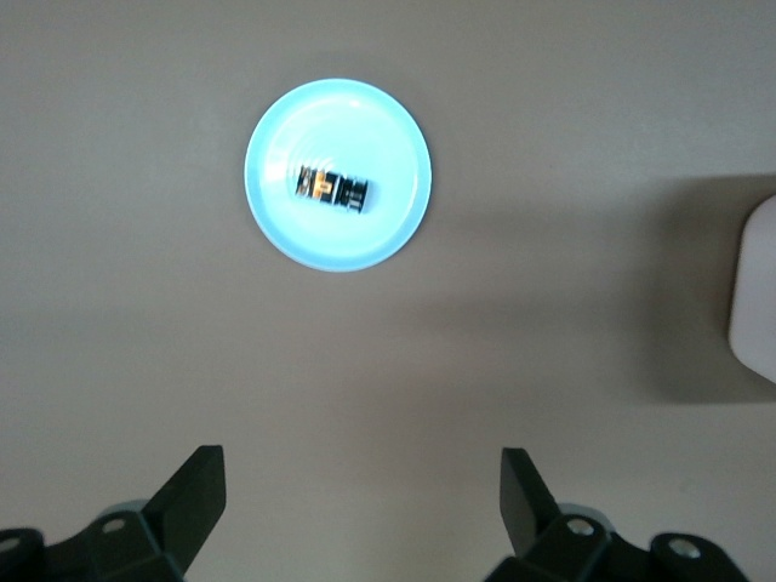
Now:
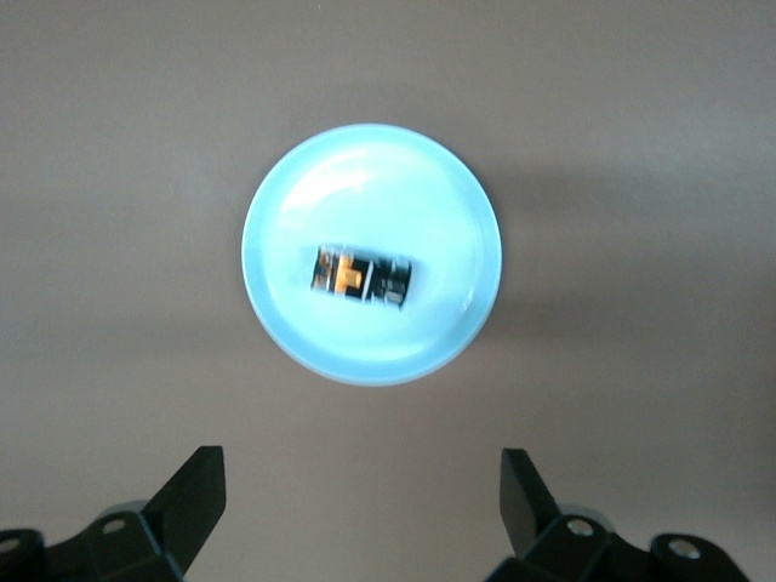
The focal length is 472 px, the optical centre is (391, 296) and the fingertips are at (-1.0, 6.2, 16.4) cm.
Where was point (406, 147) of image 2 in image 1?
[365, 97]
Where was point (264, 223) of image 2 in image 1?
[261, 150]
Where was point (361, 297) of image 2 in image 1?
[331, 201]
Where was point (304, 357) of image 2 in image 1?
[289, 247]
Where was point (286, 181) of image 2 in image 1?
[278, 119]
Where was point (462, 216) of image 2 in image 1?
[404, 149]
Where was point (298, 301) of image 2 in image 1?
[285, 205]
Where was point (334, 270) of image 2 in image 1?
[312, 181]
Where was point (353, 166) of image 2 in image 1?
[327, 109]
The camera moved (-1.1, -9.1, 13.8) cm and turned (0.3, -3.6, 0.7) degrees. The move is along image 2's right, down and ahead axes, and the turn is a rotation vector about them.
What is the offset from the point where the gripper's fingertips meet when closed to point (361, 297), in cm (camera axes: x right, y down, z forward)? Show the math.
Same point in image 1: (331, 201)
Lens distortion: small
With the camera's turn undone = (331, 201) rotated by (-0.3, 3.6, -0.7) degrees = (360, 205)
Disparity in y = 205 - 297 = -92 px
Pixels from centre = 205 - 296 = -91 px
Depth = (focal length × move down - pixels from centre × move ahead) / disparity = (472 × (-9.1) - (-91) × 13.8) / (-92) = (-4295.2 - (-1255.8)) / (-92) = -3039.4 / (-92) = 33.0 cm
Right of the camera = (x - centre x) × depth / focal length = (361 - 391) × 33.0 / 472 = -2.1 cm
Down from the camera = (y - centre y) × depth / focal length = (297 - 296) × 33.0 / 472 = 0.1 cm
Offset = (right, down, depth) - fingertips = (-2.1, 0.1, 33.0) - (-1.0, 6.2, 16.4) = (-1.1, -6.1, 16.6) cm
Between the fingers? no
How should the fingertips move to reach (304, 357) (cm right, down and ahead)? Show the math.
Same point in image 1: (289, 247)
Lens distortion: small
With the camera's turn undone = (289, 247) rotated by (-0.3, 3.6, -0.7) degrees = (319, 251)
Disparity in y = 251 - 357 = -106 px
Pixels from centre = 251 - 296 = -45 px
Depth = (focal length × move down - pixels from centre × move ahead) / disparity = (472 × (-9.1) - (-45) × 13.8) / (-106) = (-4295.2 - (-621)) / (-106) = -3674.2 / (-106) = 34.7 cm
Right of the camera = (x - centre x) × depth / focal length = (304 - 391) × 34.7 / 472 = -6.4 cm
Down from the camera = (y - centre y) × depth / focal length = (357 - 296) × 34.7 / 472 = 4.5 cm
Offset = (right, down, depth) - fingertips = (-6.4, 4.5, 34.7) - (-1.0, 6.2, 16.4) = (-5.4, -1.7, 18.3) cm
Between the fingers? no
